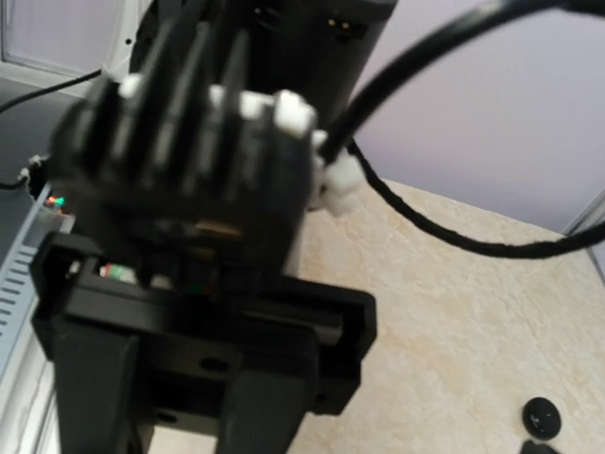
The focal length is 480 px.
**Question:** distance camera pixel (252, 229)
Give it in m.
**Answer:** It's 0.063 metres away.

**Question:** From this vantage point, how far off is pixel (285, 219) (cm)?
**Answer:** About 6.0 centimetres from the camera.

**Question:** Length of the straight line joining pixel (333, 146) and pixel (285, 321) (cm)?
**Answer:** Just about 5.9 centimetres.

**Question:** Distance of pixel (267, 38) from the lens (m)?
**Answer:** 0.142 metres from the camera.

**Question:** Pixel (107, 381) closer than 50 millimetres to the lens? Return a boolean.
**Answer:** False

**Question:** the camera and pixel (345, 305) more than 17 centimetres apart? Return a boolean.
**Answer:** False

